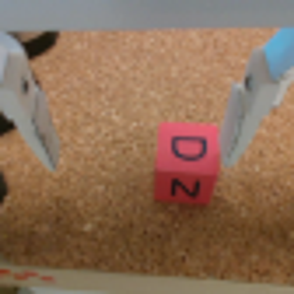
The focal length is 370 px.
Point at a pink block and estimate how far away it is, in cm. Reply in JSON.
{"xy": [187, 166], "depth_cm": 19.8}
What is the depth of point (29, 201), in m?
0.224
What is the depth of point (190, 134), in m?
0.209
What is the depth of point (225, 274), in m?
0.201
